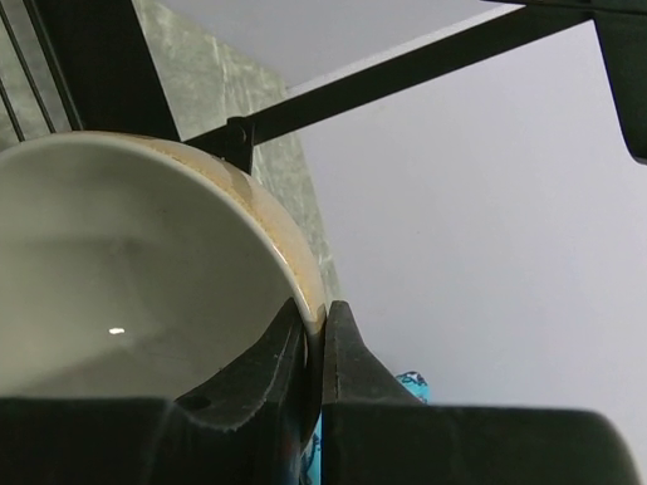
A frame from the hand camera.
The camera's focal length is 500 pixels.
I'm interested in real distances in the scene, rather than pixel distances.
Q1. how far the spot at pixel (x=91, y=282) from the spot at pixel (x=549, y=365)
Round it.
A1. 54cm

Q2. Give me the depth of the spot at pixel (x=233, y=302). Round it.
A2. 17cm

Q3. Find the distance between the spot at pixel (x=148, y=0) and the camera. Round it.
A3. 33cm

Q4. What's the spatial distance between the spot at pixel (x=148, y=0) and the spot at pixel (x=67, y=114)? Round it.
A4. 15cm

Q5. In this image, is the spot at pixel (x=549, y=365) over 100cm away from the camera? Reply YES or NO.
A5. NO

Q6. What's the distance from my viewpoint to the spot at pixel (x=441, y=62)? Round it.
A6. 18cm

